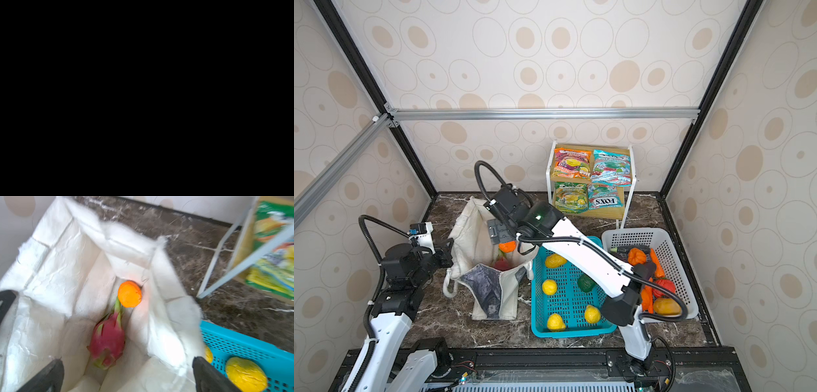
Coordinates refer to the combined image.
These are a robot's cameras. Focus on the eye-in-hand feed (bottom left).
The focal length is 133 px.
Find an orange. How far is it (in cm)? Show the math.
Pixel: (129, 294)
Edge pixels: (117, 294), (141, 294)
Size in pixels = 141 - 117 = 24 px
Actual size ≈ 6.6 cm
Depth = focal length · actual size / size in pixels = 133 · 6.6 / 24 = 36.6 cm
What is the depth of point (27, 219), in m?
0.498
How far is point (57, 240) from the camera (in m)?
0.196
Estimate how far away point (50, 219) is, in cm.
18.0
